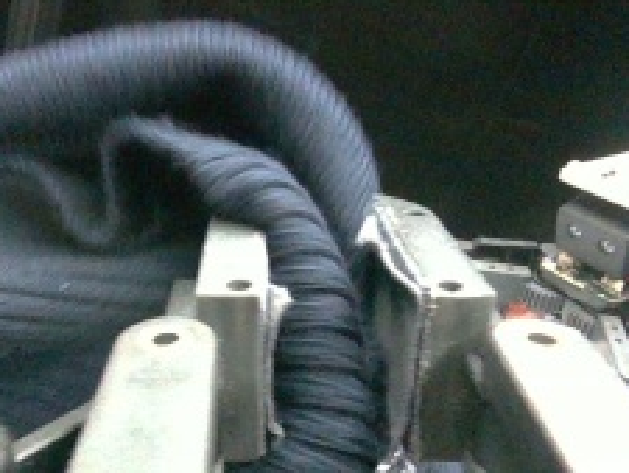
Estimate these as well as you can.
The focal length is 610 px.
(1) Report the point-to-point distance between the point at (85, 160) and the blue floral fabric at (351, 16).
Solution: I'd need a view that shows the blue floral fabric, and this one doesn't.
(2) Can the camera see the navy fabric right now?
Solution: yes
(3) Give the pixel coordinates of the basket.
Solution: No basket in view, so I can't say.
